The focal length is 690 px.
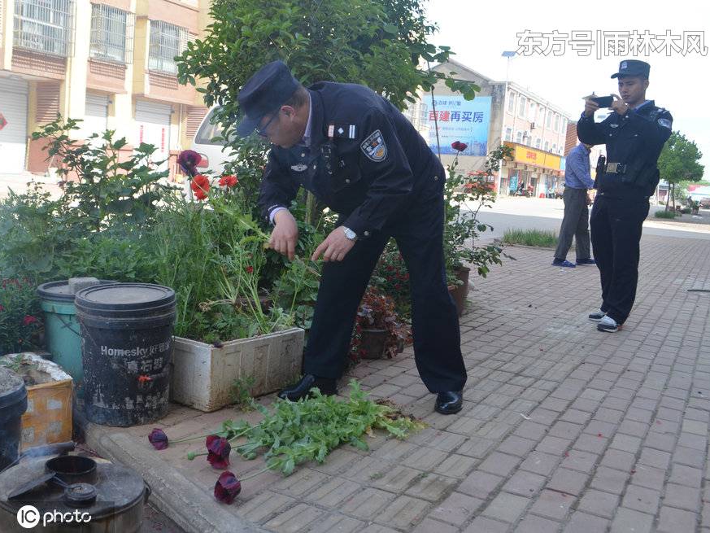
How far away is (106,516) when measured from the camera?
2.19 m

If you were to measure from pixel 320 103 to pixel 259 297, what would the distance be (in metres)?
1.62

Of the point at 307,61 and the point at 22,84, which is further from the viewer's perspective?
the point at 22,84

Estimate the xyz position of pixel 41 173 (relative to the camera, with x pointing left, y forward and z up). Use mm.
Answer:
(12054, 26612, 3570)

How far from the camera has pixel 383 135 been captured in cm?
325

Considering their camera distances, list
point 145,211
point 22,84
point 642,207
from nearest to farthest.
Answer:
1. point 145,211
2. point 642,207
3. point 22,84

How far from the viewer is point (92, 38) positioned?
28.8m

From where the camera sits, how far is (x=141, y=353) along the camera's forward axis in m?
3.38

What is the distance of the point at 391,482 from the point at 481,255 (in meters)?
3.97

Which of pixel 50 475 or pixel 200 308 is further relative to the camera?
pixel 200 308

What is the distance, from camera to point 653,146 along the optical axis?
581 cm

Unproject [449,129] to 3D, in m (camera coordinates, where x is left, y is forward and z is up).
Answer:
(-8.65, 63.14, 12.52)

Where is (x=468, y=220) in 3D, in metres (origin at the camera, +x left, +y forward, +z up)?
(-1.09, 6.60, 0.44)

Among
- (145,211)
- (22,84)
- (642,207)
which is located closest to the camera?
(145,211)

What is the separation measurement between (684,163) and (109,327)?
39.5 m

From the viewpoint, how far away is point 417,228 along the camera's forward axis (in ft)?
12.2

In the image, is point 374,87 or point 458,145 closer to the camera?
point 374,87

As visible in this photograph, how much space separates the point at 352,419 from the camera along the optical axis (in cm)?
340

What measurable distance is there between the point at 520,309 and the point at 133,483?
531 cm

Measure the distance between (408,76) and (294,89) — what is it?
227 cm

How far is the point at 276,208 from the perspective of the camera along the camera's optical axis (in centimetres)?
363

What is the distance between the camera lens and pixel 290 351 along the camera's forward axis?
4.12 metres

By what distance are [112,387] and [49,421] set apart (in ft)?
1.04
